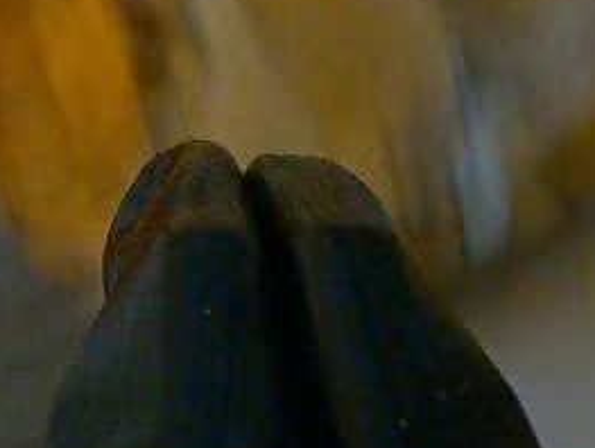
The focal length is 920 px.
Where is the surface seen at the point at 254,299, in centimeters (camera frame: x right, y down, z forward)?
(-0.3, 0.6, 7.0)

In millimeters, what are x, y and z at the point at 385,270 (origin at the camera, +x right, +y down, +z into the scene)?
(6, 3, 74)

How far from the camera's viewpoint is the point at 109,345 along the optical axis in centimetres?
6.7

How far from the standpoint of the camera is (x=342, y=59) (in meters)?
0.326

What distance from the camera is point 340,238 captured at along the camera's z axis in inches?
2.98

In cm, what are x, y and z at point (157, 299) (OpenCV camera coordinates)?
(-1.0, 0.5, 6.7)

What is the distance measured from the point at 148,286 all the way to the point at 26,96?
214mm

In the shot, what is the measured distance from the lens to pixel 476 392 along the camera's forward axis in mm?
69

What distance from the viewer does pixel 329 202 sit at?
3.20 inches

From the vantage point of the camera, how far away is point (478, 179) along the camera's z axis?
1.766 ft

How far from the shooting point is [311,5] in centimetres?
29.7

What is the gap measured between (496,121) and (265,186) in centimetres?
44.7

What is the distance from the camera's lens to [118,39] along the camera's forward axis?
0.256 meters

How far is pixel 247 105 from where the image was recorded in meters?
0.292

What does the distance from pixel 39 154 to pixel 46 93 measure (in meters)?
0.021
